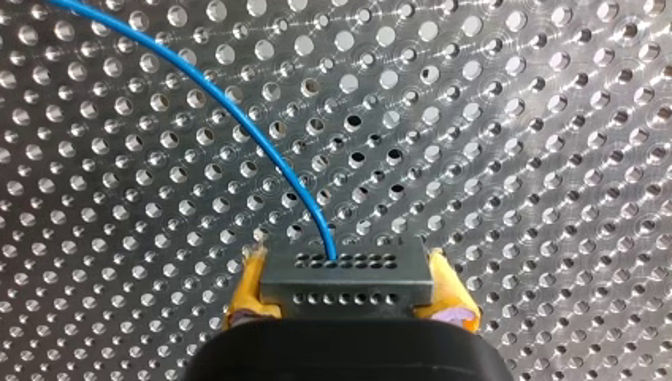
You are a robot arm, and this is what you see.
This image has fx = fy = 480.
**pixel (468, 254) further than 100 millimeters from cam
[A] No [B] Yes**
B

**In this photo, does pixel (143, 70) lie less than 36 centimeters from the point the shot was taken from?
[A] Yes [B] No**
A

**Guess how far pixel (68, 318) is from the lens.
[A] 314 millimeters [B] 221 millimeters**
A

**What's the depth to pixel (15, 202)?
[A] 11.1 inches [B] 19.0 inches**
A

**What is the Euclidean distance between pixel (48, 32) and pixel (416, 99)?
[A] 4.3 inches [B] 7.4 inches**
B

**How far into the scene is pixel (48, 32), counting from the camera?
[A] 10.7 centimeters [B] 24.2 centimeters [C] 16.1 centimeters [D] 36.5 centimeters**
B

